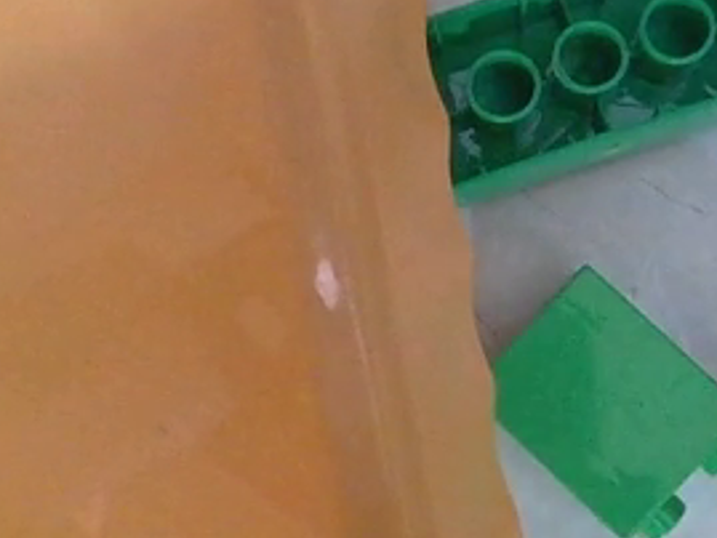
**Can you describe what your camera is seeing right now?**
A large, smooth orange surface fills the left side of the view, with two green toy bricks on a pale grey surface to the right.

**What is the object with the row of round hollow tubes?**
It's a green toy building brick with its hollow underside showing.

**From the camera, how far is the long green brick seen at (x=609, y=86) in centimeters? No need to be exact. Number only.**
18

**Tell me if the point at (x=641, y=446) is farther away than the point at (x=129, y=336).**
Yes.

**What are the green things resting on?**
A pale grey surface

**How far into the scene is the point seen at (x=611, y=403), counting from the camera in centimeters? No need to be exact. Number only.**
18

